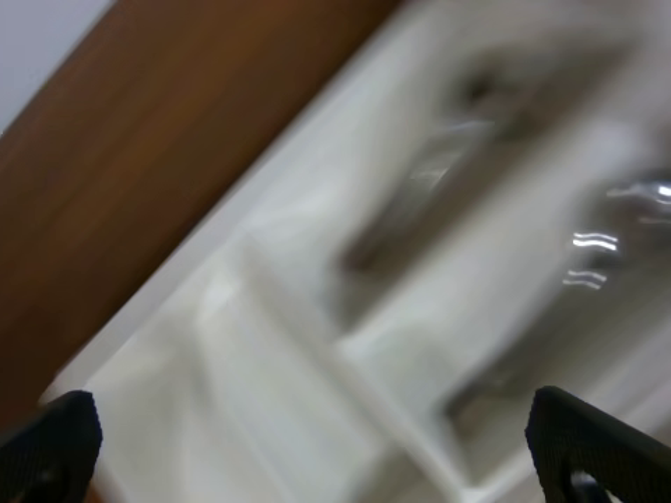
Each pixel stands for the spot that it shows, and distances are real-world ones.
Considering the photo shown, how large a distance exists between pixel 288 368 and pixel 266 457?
63mm

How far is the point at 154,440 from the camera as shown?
33.1 centimetres

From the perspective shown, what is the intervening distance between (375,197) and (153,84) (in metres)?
0.217

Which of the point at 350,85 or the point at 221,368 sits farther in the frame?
the point at 221,368

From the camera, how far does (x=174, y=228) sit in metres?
0.351

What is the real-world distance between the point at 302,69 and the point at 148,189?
0.507 feet

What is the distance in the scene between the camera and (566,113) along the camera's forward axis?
0.272 meters

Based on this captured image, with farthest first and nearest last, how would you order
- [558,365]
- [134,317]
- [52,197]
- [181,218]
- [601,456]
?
1. [52,197]
2. [181,218]
3. [134,317]
4. [558,365]
5. [601,456]

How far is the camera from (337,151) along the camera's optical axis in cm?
29.7

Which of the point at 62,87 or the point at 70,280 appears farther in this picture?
the point at 62,87

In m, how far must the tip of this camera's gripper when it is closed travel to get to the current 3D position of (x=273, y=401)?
0.231

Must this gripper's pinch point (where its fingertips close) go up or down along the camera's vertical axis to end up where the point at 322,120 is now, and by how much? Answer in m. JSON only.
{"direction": "up", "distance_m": 0.113}

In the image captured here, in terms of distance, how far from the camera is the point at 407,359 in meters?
0.293

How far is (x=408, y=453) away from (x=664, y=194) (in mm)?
211

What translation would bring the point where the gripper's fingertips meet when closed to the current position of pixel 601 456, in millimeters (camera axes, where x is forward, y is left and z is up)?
(-21, -48, 1)

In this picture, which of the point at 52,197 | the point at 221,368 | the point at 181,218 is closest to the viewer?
the point at 221,368

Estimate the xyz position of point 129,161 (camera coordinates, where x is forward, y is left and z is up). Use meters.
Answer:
(0.369, 0.171, 0.075)

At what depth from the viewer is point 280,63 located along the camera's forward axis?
343 mm

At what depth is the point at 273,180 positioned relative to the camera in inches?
10.99

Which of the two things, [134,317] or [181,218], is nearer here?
[134,317]

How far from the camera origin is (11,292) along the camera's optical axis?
0.386 meters

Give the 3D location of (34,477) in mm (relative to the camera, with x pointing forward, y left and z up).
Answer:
(73, 50, -38)

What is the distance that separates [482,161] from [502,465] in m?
0.175

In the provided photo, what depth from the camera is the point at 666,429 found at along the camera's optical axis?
0.254 m

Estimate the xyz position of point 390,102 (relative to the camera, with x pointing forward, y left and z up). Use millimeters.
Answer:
(299, -36, 98)

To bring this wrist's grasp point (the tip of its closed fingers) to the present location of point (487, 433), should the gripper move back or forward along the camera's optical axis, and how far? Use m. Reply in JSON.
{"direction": "forward", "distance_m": 0.161}

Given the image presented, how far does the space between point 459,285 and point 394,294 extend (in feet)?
0.148
